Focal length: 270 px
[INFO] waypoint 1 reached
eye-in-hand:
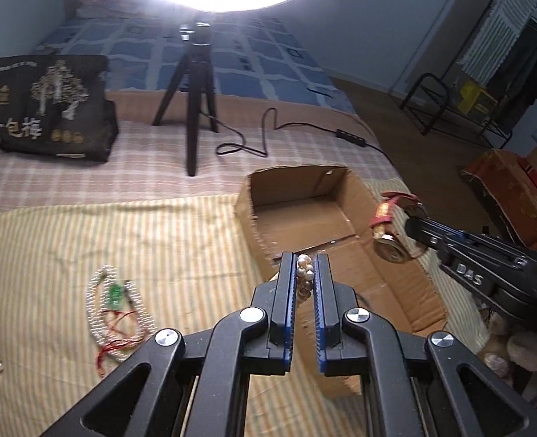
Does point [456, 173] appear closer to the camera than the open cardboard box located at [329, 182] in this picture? no
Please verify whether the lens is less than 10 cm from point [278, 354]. yes
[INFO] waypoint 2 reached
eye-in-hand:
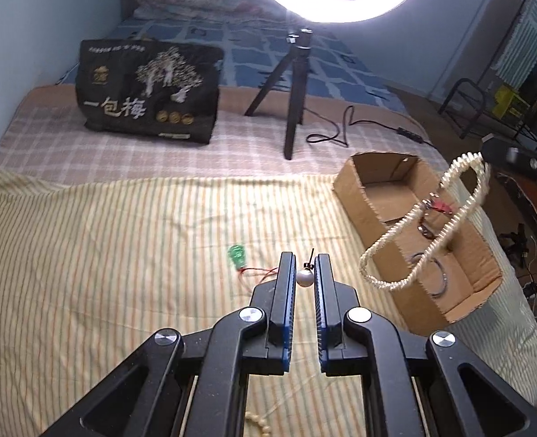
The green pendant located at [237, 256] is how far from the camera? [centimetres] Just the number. 30
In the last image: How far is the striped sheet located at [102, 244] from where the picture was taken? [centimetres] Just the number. 27
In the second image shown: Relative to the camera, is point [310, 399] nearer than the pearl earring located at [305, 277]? no
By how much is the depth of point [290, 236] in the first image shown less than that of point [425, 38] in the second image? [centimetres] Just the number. 105
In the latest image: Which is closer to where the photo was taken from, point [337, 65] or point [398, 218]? point [398, 218]
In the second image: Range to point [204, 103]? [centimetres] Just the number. 35
